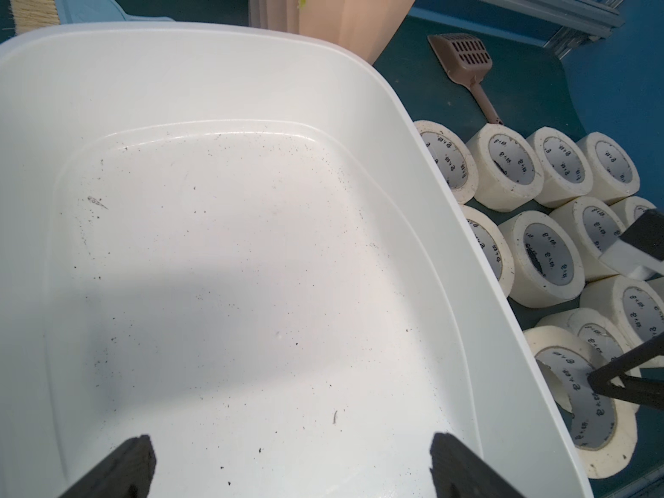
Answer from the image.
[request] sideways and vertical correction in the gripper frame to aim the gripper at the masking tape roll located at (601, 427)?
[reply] right: 32.1 cm; down: 18.5 cm
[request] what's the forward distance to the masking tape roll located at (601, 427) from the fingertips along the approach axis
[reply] about 13.3 cm
